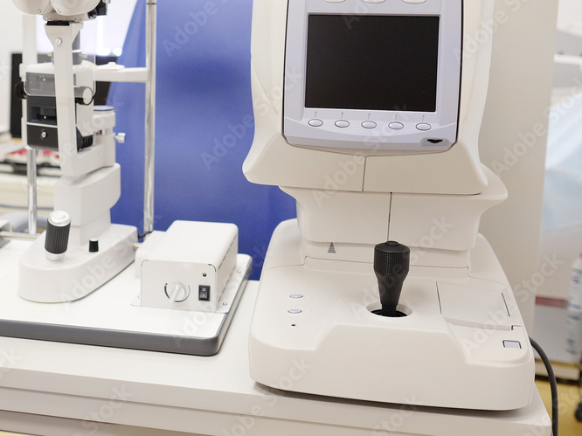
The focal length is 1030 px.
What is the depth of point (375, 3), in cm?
93.6
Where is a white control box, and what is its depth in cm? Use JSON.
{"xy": [189, 266], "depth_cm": 104.5}
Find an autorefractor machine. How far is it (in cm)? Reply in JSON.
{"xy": [379, 148], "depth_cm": 93.7}
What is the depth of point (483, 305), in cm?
96.1
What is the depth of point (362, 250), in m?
1.033
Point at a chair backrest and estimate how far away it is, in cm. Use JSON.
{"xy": [195, 118], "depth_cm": 142.1}
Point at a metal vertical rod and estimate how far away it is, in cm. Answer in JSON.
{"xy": [151, 107], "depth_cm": 117.5}
